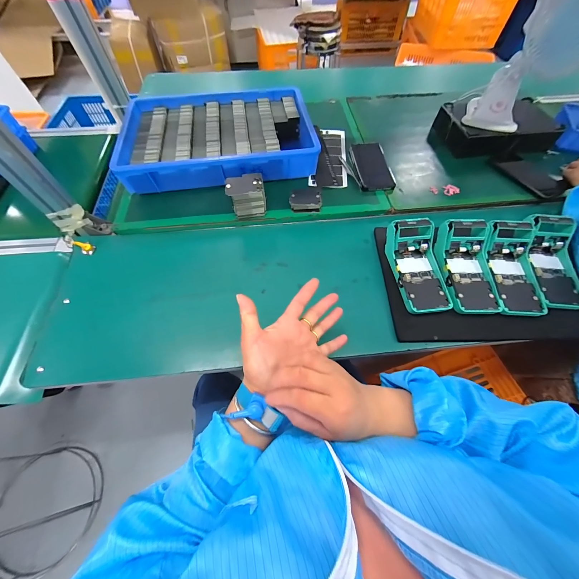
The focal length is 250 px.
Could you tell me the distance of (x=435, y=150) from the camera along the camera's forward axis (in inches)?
26.93

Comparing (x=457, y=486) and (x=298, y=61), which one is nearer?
(x=457, y=486)

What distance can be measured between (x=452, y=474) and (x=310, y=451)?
0.119 metres

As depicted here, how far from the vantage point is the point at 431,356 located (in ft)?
2.277

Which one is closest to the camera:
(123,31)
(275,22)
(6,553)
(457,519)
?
(457,519)

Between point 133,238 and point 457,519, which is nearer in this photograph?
point 457,519

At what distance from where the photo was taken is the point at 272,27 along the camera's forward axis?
1.866 metres

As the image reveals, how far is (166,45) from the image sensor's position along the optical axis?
1.777 metres

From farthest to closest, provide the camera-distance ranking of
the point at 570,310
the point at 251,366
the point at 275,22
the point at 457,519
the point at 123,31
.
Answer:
1. the point at 275,22
2. the point at 123,31
3. the point at 570,310
4. the point at 251,366
5. the point at 457,519

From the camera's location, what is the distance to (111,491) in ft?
2.985

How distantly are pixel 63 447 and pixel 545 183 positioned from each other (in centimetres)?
170.3

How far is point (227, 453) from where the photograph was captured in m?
0.251

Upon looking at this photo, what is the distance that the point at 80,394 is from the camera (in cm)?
105.6

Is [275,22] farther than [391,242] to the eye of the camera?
Yes

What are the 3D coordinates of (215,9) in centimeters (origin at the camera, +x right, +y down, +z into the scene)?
(-48.0, -180.8, 162.5)

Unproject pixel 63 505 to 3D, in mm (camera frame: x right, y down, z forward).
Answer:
(-760, 725, 845)

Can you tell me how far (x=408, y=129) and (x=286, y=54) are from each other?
1.628 meters

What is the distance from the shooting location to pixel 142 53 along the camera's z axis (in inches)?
69.22

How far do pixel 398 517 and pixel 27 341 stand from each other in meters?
0.621

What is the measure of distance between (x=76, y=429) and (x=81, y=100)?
5.917 feet

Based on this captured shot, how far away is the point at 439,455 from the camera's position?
0.226 m

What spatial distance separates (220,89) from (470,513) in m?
2.490

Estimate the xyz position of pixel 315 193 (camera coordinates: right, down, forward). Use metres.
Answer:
(0.057, -0.210, 0.549)
